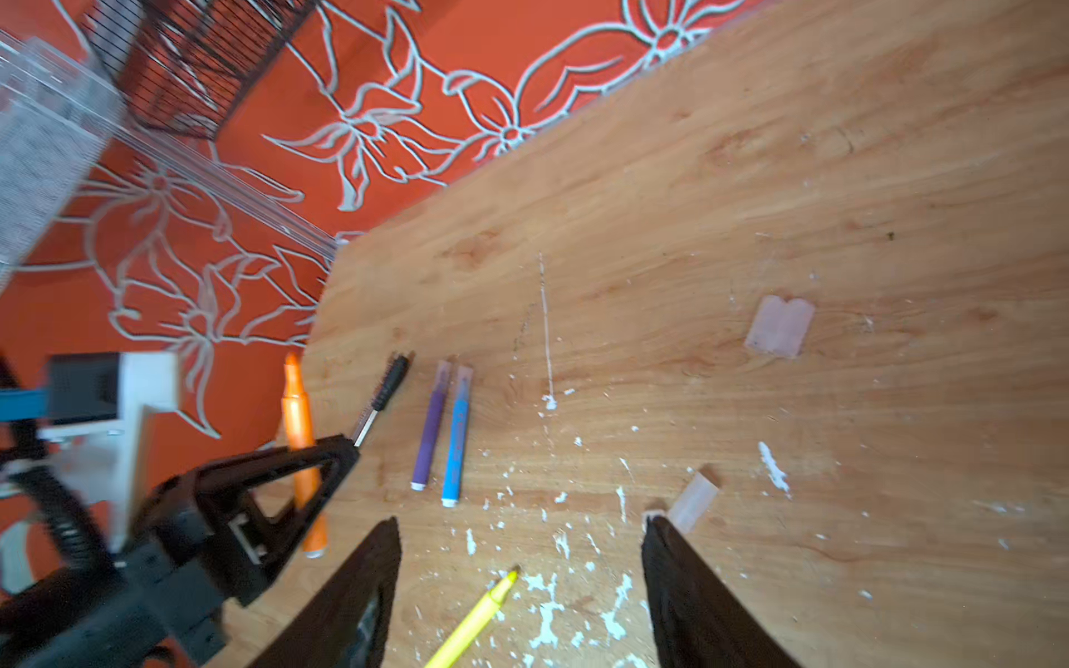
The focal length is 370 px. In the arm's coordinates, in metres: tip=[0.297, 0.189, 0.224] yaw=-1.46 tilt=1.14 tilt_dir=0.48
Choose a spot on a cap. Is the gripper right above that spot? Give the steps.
Cap: pixel (694, 500)
Spot straight below the gripper: (720, 552)
Error right in the picture ≈ -0.008 m
Error up in the picture ≈ 0.029 m
Picture right, in the arm's axes = (cos(yaw), sin(yaw)) = (cos(-1.46), sin(-1.46)) = (0.111, -0.994)
Picture up, in the arm's axes = (-sin(yaw), cos(yaw)) = (0.994, 0.111)
Move = error right × picture right + error up × picture up = -0.008 × (0.111, -0.994) + 0.029 × (0.994, 0.111) = (0.028, 0.011) m
New position = tip + move = (0.297, 0.189) + (0.028, 0.011) = (0.325, 0.200) m
Distance to move = √(0.028² + 0.011²) = 0.030 m
Lined up (within 0.02 m)? 0.030 ≥ 0.02, so no
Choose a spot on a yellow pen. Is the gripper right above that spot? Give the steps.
Yellow pen: pixel (474, 618)
Spot straight below the gripper: (720, 552)
Error right in the picture ≈ -0.196 m
Error up in the picture ≈ -0.040 m
Picture right, in the arm's axes = (cos(yaw), sin(yaw)) = (cos(-1.46), sin(-1.46)) = (0.111, -0.994)
Picture up, in the arm's axes = (-sin(yaw), cos(yaw)) = (0.994, 0.111)
Move = error right × picture right + error up × picture up = -0.196 × (0.111, -0.994) + (-0.040) × (0.994, 0.111) = (-0.062, 0.190) m
New position = tip + move = (0.297, 0.189) + (-0.062, 0.190) = (0.235, 0.379) m
Distance to move = √((-0.062)² + 0.190²) = 0.200 m
Lined up (within 0.02 m)? 0.200 ≥ 0.02, so no
